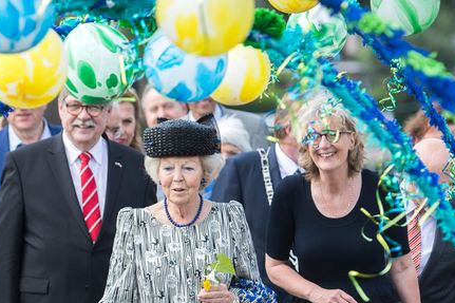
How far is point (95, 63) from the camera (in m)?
9.039
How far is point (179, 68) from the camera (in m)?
8.555
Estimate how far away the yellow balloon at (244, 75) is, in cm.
960.9
